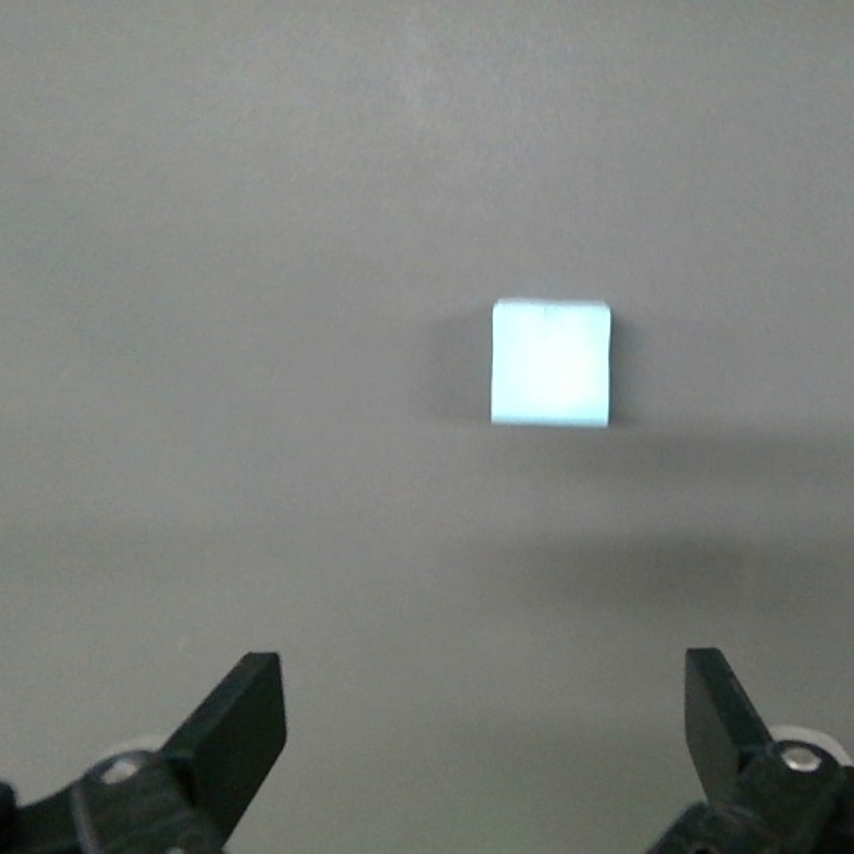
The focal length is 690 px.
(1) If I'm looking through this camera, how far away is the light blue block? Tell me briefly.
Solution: Close to 0.365 metres.
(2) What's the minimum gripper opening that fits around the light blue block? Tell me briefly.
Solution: About 0.060 metres across.
